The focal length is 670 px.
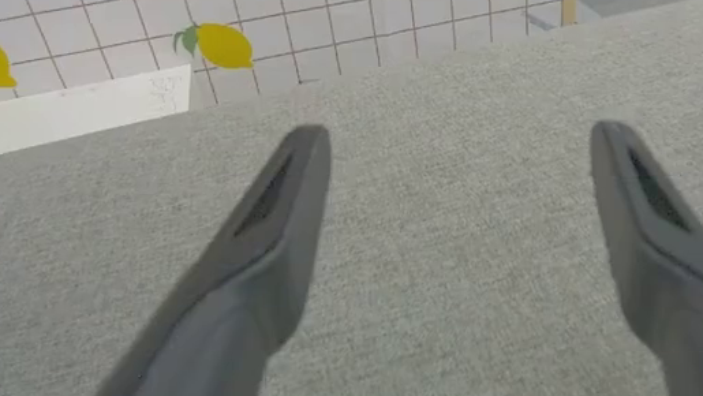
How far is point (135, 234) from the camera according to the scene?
0.21m

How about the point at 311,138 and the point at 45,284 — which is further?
the point at 45,284

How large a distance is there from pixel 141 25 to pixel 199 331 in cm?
71.3

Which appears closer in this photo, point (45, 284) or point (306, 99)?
point (45, 284)

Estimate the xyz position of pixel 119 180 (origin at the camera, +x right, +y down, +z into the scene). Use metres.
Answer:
(-0.078, -0.007, 0.239)

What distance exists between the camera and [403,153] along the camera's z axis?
22.2 centimetres

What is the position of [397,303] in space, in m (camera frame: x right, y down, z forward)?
(0.012, 0.026, 0.170)

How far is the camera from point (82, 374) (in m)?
0.17

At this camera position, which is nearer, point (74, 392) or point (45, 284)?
point (74, 392)

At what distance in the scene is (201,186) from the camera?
0.743 feet

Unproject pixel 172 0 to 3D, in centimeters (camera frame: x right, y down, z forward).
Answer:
(-19.1, -21.2, 71.6)

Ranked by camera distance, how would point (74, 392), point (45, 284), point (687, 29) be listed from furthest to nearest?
point (687, 29), point (45, 284), point (74, 392)

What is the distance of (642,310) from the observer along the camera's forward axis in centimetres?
9.3

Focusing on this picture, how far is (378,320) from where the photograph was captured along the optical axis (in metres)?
0.17

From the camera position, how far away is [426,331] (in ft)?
0.53

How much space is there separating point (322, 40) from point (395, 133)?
1.868 feet

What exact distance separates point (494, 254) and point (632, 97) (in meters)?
0.09

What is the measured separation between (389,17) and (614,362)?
2.215 feet

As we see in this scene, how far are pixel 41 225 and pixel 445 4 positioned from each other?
634 mm

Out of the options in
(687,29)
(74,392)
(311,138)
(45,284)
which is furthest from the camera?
(687,29)

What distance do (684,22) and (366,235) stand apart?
0.18m

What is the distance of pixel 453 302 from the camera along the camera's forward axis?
16.7 centimetres

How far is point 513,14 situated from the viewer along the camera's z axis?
79.7 cm
